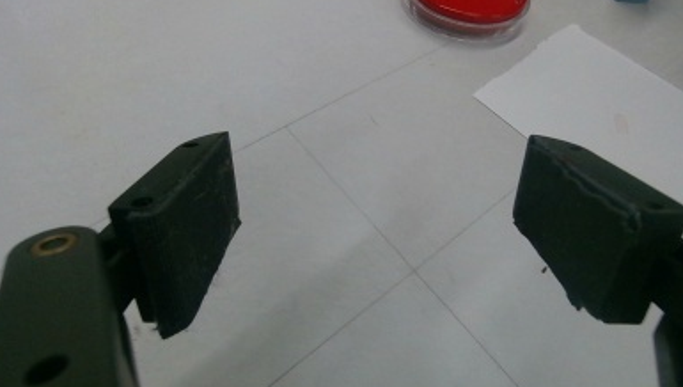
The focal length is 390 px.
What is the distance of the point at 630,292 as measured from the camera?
71 mm

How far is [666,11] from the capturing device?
0.863 ft

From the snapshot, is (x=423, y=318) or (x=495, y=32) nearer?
(x=423, y=318)

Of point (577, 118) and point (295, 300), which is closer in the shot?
point (295, 300)

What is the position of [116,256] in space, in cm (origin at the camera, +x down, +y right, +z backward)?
(1.2, -4.3, -7.3)

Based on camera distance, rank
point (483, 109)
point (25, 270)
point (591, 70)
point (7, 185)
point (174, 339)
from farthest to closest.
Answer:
point (591, 70)
point (483, 109)
point (7, 185)
point (174, 339)
point (25, 270)

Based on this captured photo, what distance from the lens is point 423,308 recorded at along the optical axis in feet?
0.471

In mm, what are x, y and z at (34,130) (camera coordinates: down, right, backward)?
(-29, -139, -177)

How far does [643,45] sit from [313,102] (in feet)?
0.716

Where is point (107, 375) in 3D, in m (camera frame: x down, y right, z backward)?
(0.022, -0.029, -0.048)

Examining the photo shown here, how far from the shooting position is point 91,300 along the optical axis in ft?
0.191

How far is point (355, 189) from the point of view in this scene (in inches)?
6.70

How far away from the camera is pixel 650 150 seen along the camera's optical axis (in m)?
0.193

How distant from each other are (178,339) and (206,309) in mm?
13

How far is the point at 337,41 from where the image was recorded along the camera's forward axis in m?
0.224

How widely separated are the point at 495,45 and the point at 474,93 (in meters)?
0.048

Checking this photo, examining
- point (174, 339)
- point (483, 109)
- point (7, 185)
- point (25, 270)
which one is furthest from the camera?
point (483, 109)

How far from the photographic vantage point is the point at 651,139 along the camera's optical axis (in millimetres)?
197

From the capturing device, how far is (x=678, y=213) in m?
0.064

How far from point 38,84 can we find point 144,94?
5.2 centimetres

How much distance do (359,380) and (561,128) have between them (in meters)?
0.161

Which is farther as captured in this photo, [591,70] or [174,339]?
[591,70]

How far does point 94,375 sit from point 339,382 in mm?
95
